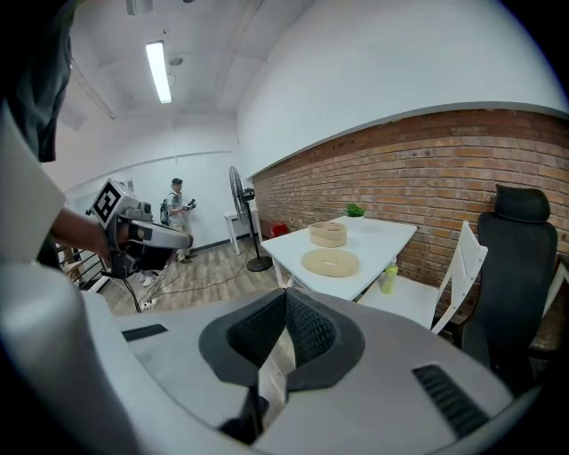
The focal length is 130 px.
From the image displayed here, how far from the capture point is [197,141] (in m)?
2.486

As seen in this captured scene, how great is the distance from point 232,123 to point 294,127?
2.555 meters

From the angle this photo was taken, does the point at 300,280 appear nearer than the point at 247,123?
Yes

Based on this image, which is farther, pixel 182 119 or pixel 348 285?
pixel 182 119

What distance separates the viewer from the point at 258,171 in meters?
2.394

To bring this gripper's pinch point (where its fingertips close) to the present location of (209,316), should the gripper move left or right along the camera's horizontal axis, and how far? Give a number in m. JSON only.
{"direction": "left", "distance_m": 0.032}

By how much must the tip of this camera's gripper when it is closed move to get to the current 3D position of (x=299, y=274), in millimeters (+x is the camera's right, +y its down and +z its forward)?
(56, 135, 361)

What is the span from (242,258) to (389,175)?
2.357 meters

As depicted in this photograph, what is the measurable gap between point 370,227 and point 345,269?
52.0cm

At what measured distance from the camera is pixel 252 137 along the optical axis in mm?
2263

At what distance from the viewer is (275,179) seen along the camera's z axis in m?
2.162

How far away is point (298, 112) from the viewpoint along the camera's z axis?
1.164 meters

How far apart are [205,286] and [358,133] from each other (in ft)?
7.848

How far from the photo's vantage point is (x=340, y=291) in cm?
35.2

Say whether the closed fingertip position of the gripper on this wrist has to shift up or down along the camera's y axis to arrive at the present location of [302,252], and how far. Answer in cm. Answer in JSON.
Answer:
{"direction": "down", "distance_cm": 9.2}

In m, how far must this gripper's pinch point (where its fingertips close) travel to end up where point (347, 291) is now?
0.336

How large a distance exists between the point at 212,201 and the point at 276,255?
2848mm

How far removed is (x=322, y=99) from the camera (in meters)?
0.890

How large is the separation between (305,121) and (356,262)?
52.01 inches

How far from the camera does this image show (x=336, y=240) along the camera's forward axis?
2.004 feet

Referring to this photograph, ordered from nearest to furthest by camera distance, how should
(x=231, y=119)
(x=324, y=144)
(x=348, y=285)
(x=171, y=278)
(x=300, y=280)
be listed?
(x=348, y=285)
(x=300, y=280)
(x=324, y=144)
(x=171, y=278)
(x=231, y=119)

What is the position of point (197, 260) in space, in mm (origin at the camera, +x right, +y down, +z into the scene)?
(-1751, 771, 2358)

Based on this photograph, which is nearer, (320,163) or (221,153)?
(320,163)

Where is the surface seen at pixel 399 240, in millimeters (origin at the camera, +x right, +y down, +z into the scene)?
(574, 91, 557)

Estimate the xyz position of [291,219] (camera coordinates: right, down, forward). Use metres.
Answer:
(0.084, -0.049, 2.015)

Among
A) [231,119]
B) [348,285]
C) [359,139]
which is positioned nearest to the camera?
[348,285]

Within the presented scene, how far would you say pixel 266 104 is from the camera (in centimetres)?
160.4
